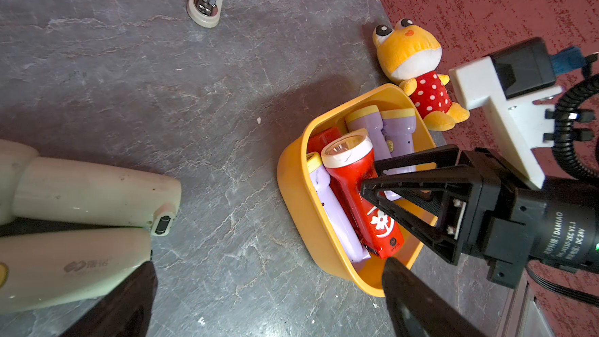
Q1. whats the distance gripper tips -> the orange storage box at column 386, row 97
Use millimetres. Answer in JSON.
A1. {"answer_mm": 309}

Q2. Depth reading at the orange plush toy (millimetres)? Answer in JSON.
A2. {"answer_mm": 389}

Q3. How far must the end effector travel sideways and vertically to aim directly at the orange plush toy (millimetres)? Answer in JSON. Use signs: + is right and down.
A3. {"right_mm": 238, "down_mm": -40}

